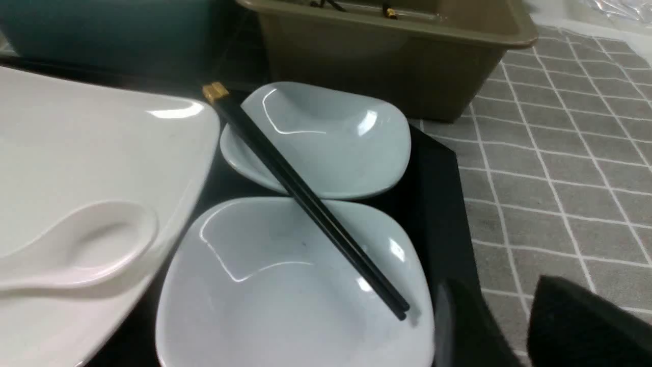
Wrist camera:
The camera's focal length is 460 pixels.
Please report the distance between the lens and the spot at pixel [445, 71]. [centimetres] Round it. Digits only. 36
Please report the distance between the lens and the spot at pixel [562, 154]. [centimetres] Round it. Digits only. 38
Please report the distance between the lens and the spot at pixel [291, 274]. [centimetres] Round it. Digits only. 27
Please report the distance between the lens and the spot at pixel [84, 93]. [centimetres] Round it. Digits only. 36
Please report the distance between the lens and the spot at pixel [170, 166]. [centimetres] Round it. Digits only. 32
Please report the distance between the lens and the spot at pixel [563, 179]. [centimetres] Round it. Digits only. 36
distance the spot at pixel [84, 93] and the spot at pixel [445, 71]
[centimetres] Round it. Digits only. 28
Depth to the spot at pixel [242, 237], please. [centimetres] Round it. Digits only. 27
